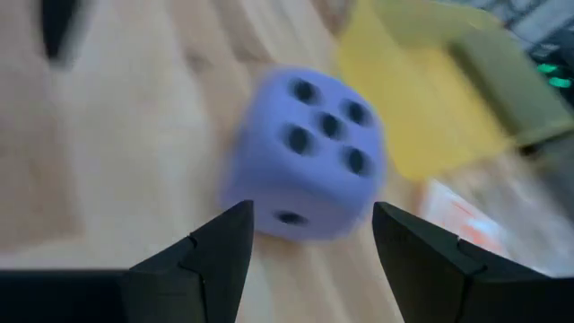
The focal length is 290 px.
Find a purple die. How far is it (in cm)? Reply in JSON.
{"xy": [306, 169], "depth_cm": 13.5}
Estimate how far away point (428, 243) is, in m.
0.072
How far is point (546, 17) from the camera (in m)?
2.554
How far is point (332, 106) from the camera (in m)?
0.161
